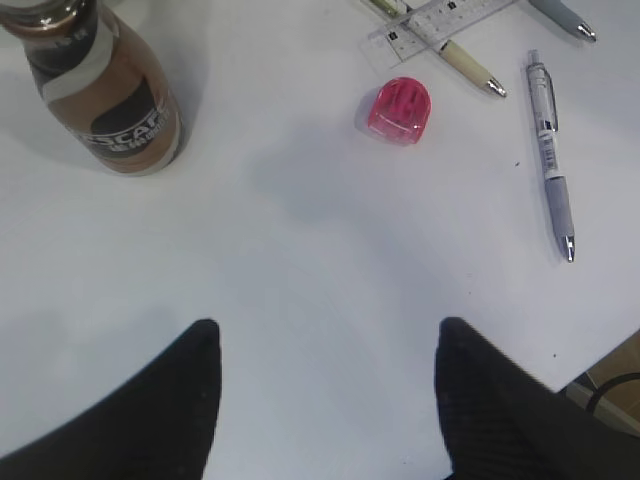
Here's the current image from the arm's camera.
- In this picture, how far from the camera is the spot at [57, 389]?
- 28.2 centimeters
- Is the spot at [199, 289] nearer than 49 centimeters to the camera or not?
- yep
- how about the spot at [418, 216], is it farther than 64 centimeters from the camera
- nope
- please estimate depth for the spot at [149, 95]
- 24.3 centimeters
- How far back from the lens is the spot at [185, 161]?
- 31.7 centimeters
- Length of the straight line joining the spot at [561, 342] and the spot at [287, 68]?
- 25.1 centimeters
